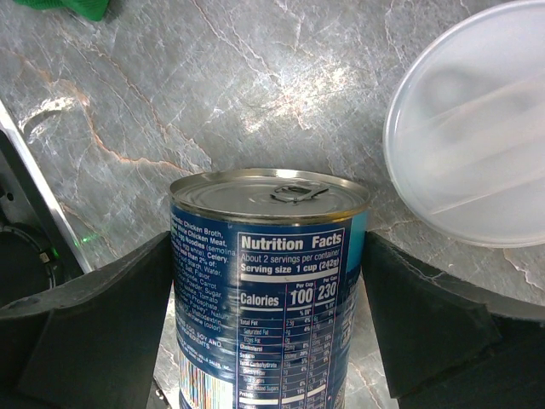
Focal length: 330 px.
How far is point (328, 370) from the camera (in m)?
0.12
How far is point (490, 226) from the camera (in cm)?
9.9
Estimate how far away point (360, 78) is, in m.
0.16
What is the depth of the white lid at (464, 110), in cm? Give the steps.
Real span ≈ 6.3 cm
Opposite edges: (464, 20), (464, 241)
Apparent span = 241 - 20 = 221 px
Depth = focal length × real span / apparent span = 330 × 6.3 / 221 = 9.4 cm
